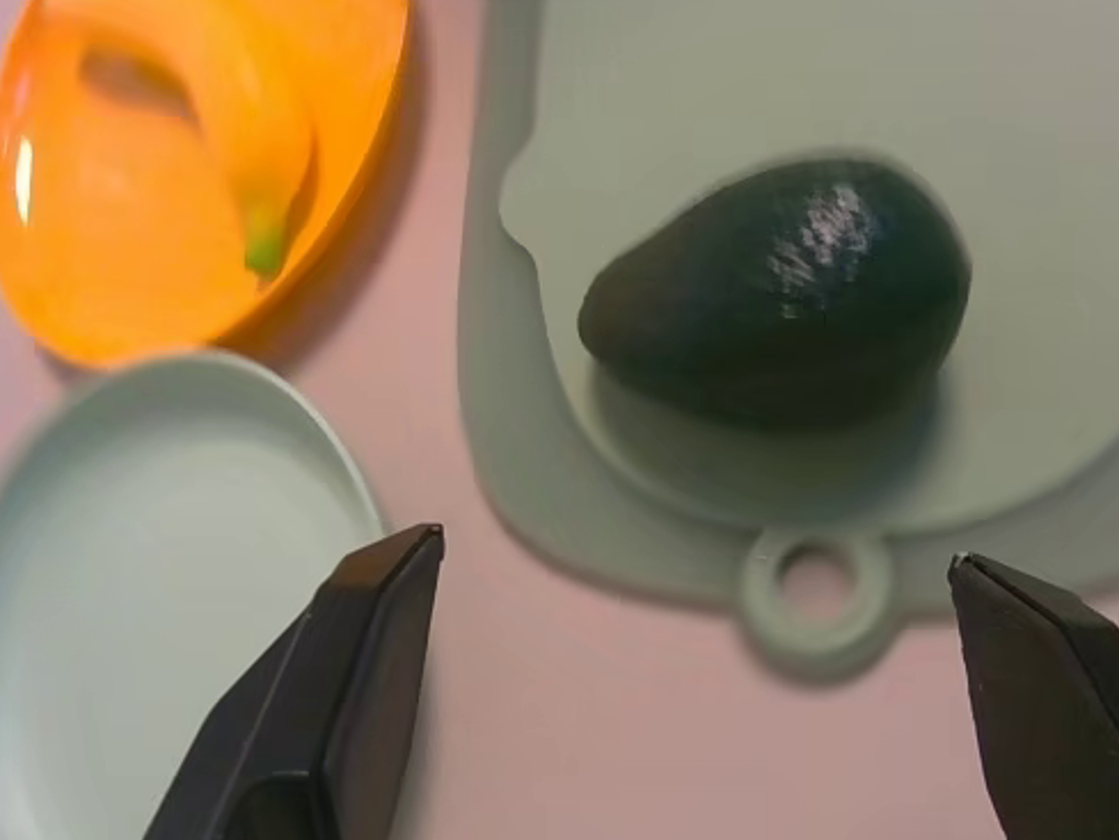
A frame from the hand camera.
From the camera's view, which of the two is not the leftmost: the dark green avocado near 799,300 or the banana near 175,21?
the dark green avocado
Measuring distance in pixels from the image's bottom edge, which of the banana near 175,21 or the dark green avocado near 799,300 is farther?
the banana
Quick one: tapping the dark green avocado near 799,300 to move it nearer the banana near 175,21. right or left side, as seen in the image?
right
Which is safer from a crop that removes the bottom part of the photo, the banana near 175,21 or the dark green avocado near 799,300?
the banana
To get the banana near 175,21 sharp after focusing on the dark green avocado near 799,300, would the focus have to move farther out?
yes
